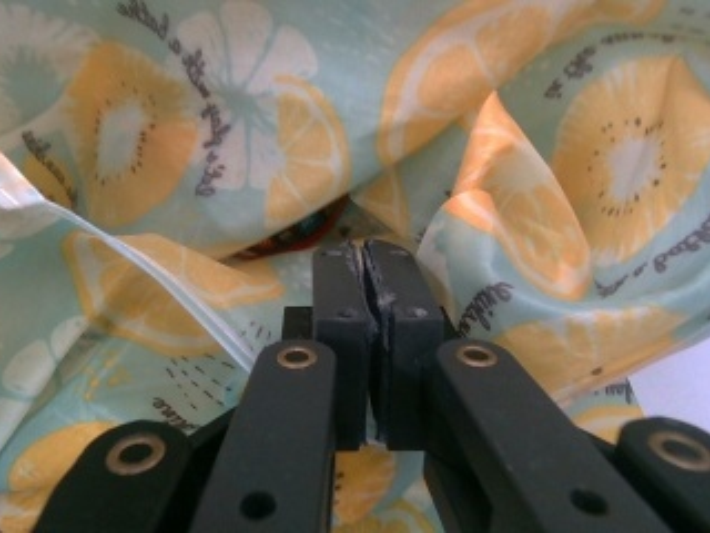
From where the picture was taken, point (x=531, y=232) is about 10.5 cm away.
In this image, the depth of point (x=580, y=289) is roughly 10.2 cm.
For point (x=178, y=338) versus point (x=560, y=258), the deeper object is point (x=178, y=338).
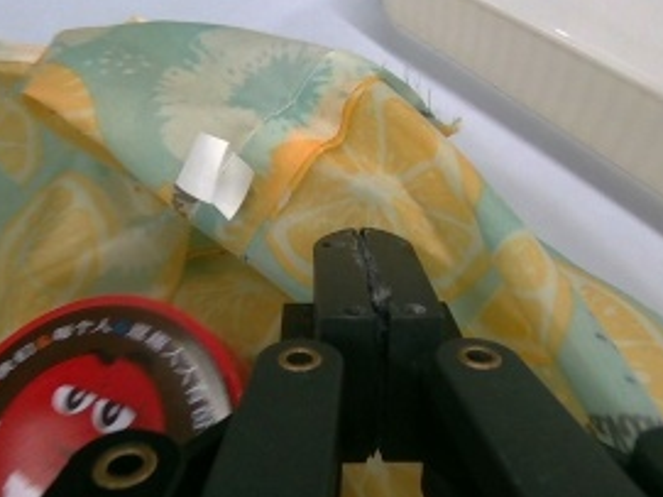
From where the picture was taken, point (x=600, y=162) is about 18.8 cm away.
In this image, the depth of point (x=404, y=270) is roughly 9.2 cm.
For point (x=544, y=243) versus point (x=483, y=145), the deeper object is point (x=483, y=145).
